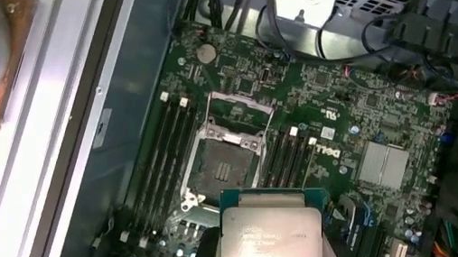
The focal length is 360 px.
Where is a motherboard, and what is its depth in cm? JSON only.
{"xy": [244, 115], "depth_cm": 37.8}
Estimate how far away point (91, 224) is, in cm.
30.8
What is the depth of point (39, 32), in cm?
39.9
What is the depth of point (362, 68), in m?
0.39
